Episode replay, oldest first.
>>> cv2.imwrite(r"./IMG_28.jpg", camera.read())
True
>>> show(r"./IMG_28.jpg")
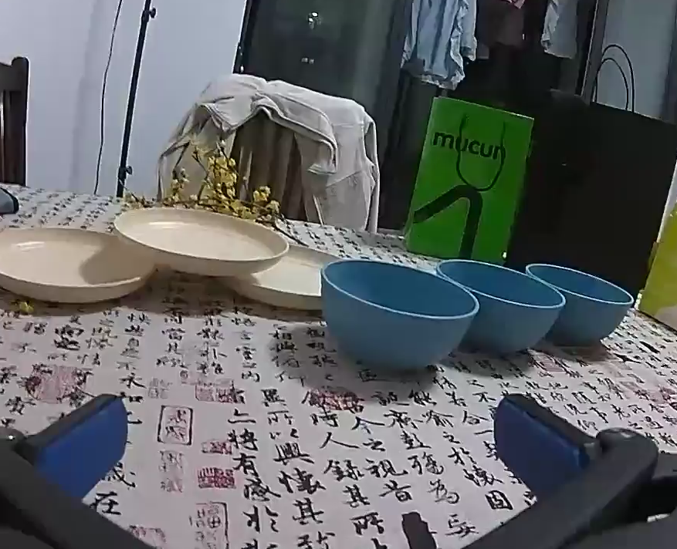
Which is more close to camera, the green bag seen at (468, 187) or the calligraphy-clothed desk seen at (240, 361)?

The calligraphy-clothed desk

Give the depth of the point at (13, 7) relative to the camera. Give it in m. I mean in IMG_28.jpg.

1.29 m

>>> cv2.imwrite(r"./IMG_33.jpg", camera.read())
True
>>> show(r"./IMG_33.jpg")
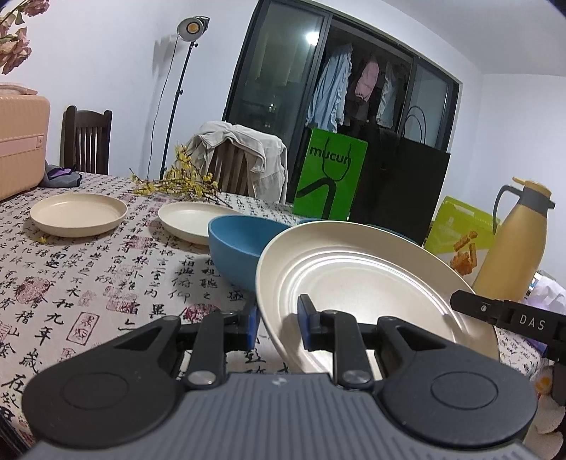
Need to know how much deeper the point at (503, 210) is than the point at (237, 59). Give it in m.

0.47 m

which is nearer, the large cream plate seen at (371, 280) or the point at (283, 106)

The large cream plate seen at (371, 280)

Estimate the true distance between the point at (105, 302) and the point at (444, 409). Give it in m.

0.31 m

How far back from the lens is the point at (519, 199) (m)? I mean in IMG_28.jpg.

0.98 m

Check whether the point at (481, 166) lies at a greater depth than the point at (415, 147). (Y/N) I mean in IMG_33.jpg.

Y

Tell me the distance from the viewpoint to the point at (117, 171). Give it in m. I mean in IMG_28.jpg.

2.10 m

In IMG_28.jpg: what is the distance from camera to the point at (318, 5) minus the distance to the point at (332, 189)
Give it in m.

0.68 m

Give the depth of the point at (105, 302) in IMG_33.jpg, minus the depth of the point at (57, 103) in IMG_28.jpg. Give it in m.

-1.57 m

